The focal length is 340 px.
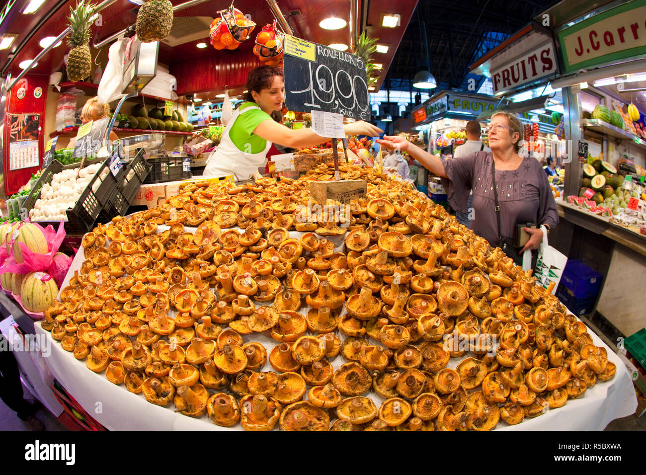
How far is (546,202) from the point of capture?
106 inches

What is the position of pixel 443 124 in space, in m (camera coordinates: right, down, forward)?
(4.96, -4.66, 13.84)

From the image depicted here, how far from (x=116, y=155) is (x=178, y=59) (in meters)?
6.75

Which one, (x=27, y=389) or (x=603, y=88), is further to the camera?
(x=603, y=88)

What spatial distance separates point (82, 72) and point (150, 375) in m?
4.19

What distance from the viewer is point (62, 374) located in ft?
4.93

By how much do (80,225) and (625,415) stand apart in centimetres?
300

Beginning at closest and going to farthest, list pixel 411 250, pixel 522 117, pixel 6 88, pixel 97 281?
pixel 411 250 → pixel 97 281 → pixel 6 88 → pixel 522 117

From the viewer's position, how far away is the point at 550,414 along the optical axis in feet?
3.58

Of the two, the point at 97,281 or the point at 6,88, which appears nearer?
the point at 97,281

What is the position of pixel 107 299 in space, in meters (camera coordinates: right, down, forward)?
(-1.02, 0.29, 1.58)

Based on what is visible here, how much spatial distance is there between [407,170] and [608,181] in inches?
199

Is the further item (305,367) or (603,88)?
(603,88)

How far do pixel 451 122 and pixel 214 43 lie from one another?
1255 centimetres

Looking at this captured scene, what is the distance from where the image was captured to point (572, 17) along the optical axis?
12.1 feet

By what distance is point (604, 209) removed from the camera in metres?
3.87

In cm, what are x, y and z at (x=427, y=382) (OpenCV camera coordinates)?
(35, 49, 113)

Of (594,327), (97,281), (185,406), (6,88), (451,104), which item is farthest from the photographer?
(451,104)

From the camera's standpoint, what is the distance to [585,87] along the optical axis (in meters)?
4.25

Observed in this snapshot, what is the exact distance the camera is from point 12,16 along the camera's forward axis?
146 inches

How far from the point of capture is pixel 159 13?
3.00 m

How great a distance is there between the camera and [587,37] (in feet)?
11.6

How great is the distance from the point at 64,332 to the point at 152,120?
19.6 feet
